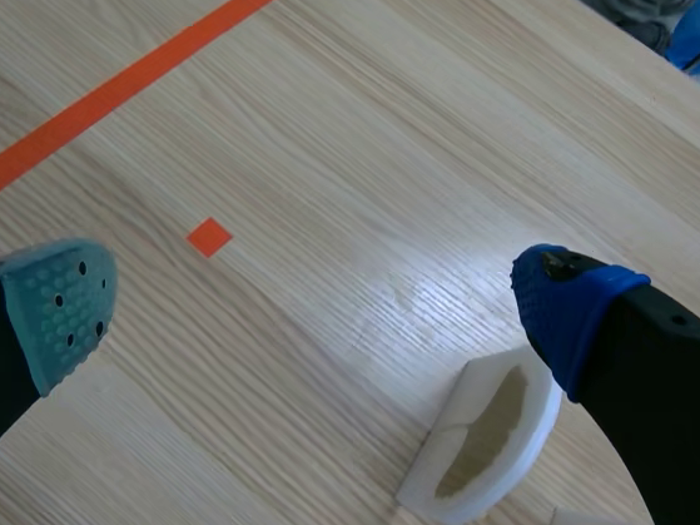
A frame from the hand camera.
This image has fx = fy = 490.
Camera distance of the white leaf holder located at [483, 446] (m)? Roughly 0.215 m.
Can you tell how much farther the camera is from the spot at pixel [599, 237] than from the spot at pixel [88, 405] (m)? Roughly 0.093 m.
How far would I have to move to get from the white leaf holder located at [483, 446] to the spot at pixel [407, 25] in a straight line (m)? Roughly 0.321 m.
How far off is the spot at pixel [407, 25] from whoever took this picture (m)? Roughly 0.387 m.
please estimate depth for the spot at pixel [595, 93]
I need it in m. Roughly 0.397 m.
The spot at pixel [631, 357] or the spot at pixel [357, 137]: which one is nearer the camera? The spot at pixel [631, 357].
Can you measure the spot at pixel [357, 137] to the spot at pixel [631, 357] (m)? Roughly 0.282 m.
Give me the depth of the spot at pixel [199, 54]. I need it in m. Roughly 0.341 m.
